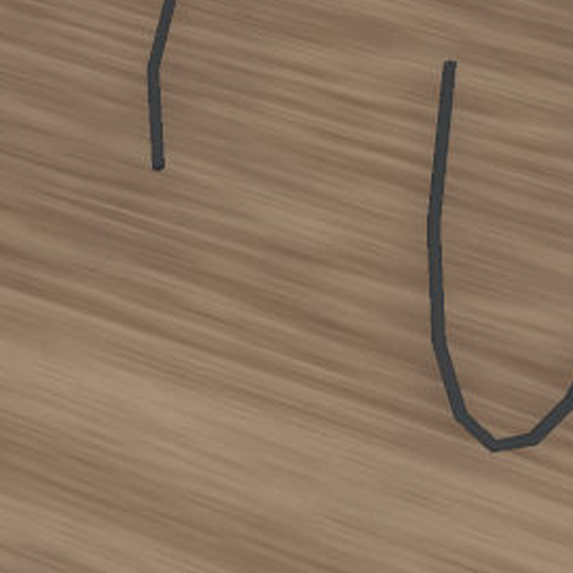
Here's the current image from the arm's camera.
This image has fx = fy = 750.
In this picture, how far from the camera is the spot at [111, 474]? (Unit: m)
0.169 m
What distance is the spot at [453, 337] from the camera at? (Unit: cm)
18.8 cm
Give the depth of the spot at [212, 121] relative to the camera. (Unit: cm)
20.2 cm
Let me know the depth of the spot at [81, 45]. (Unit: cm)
20.6 cm
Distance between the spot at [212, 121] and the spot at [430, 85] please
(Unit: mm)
57 mm
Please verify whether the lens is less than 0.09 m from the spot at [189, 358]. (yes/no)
no
